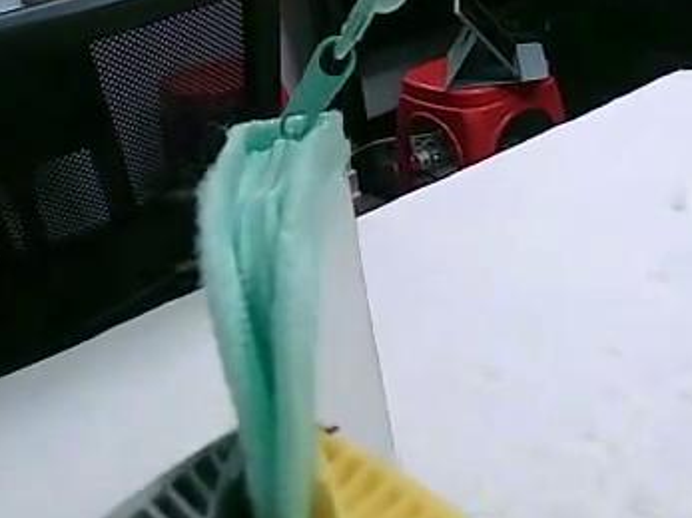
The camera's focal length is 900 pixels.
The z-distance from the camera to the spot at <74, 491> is 16.1 inches.
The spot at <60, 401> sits 18.7 inches from the camera.
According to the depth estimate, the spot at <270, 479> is 4.7 inches from the camera.
